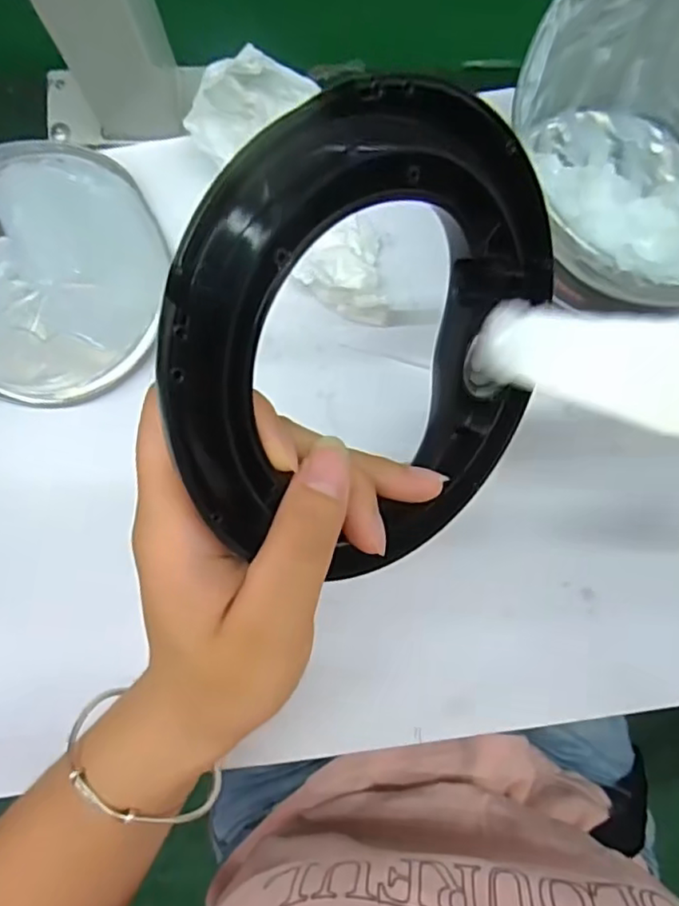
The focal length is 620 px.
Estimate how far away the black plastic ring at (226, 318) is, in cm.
18.0
